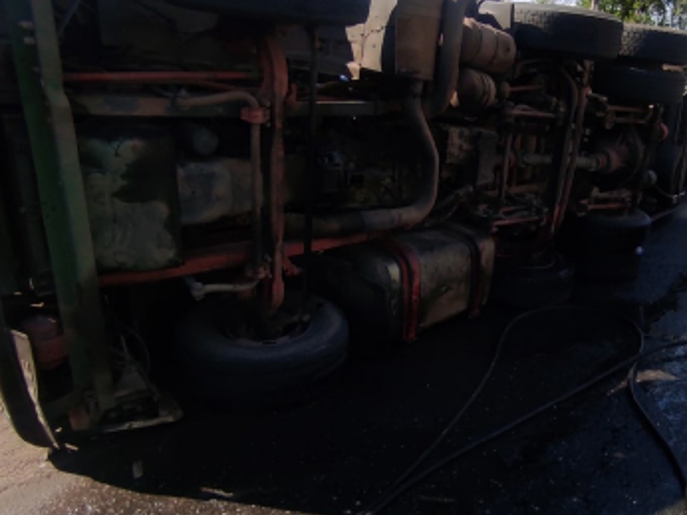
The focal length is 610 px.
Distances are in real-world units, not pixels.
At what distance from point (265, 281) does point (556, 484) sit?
157 cm

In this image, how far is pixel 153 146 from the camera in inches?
100

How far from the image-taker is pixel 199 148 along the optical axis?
2694mm

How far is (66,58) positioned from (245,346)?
1.35 meters

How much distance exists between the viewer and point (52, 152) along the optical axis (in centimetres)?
240

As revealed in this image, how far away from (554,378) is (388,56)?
2.01 meters

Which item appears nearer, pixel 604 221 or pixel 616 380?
pixel 616 380

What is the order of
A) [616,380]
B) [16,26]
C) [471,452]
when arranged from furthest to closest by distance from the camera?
[616,380]
[471,452]
[16,26]

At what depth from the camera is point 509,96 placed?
4.13m

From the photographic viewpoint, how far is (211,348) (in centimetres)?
285

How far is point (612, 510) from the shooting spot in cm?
226

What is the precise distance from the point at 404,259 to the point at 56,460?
6.17ft

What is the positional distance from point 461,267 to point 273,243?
1.39 meters

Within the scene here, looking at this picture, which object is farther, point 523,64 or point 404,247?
point 523,64

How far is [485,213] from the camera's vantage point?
4.10m

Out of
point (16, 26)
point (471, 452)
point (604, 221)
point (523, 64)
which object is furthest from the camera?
point (604, 221)

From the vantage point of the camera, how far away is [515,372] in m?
3.46

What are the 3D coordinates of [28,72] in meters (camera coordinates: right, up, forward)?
(-1.04, 0.63, 2.32)

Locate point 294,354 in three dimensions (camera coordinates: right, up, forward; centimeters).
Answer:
(-20, -44, 283)

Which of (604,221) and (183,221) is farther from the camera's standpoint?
(604,221)

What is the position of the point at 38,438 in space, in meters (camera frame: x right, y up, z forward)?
(-1.14, -0.70, 2.61)

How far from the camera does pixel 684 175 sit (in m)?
8.51

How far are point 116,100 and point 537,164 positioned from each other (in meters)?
3.09
